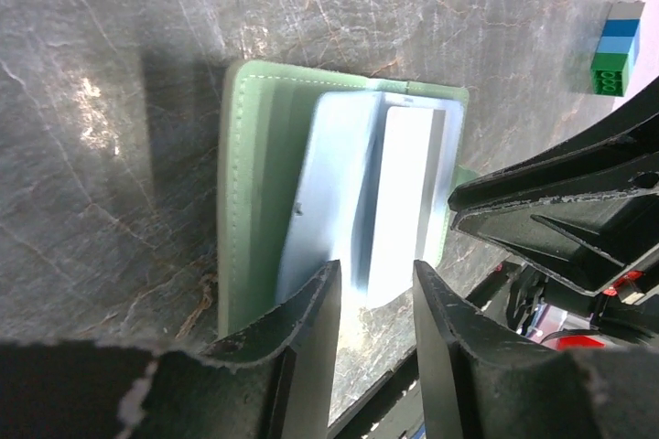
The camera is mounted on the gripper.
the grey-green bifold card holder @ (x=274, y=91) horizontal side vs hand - Left
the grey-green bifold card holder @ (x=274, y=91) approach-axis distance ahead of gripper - 2.5 centimeters
